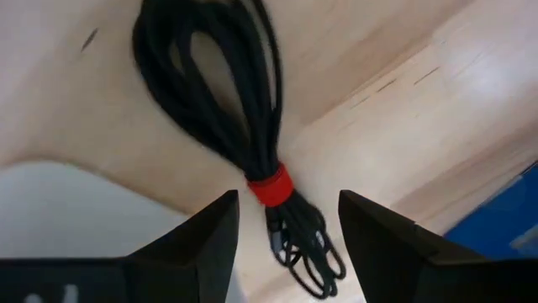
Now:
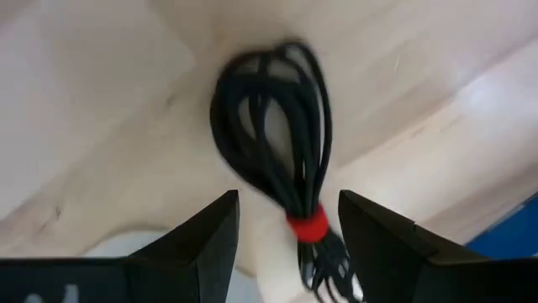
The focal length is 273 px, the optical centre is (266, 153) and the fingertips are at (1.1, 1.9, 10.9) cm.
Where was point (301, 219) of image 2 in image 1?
[261, 181]
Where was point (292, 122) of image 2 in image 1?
[227, 54]
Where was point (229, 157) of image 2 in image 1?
[165, 106]
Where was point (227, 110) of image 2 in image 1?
[153, 50]
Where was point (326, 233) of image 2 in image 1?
[288, 196]
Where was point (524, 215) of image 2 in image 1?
[522, 186]
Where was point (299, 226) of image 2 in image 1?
[260, 189]
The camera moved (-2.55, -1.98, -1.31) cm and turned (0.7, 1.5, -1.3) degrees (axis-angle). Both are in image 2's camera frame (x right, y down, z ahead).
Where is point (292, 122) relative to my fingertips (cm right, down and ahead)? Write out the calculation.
Match in image 1: (227, 54)
Lens distortion: small
Corrected for the turn = (227, 54) rotated by (-0.7, -1.5, 1.3) degrees = (222, 56)
Disparity in x = 222 − 292 = -70 px
Pixels from centre = 222 − 266 = -44 px
Depth = (focal length × move right − pixels from centre × move ahead) ÷ disparity = (273 × (-2.55) − (-44) × (-1.31)) ÷ (-70) = (-696.15 − 57.64) ÷ (-70) = -753.79 ÷ (-70) = 10.8 cm
Right of the camera = (x − centre x) × depth ÷ focal length = (292 − 266) × 10.8 ÷ 273 = 1.0 cm
Down from the camera = (y − centre y) × depth ÷ focal length = (122 − 153) × 10.8 ÷ 273 = -1.2 cm
From the fingertips = (right, down, depth) − fingertips = (1.0, -1.2, 10.8) − (1.1, 1.9, 10.9) = (-0.1, -3.1, -0.1) cm
Between the fingers? no
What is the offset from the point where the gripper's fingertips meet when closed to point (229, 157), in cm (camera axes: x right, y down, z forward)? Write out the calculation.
Match in image 1: (165, 106)
Lens distortion: small
Corrected for the turn = (165, 106) rotated by (-0.7, -1.5, 1.3) degrees = (158, 107)
Disparity in x = 158 − 229 = -71 px
Pixels from centre = 158 − 266 = -108 px
Depth = (focal length × move right − pixels from centre × move ahead) ÷ disparity = (273 × (-2.55) − (-108) × (-1.31)) ÷ (-71) = (-696.15 − 141.48) ÷ (-71) = -837.63 ÷ (-71) = 11.8 cm
Right of the camera = (x − centre x) × depth ÷ focal length = (229 − 266) × 11.8 ÷ 273 = -1.6 cm
Down from the camera = (y − centre y) × depth ÷ focal length = (157 − 153) × 11.8 ÷ 273 = 0.2 cm
From the fingertips = (right, down, depth) − fingertips = (-1.6, 0.2, 11.8) − (1.1, 1.9, 10.9) = (-2.7, -1.7, 0.9) cm
Between the fingers? maybe
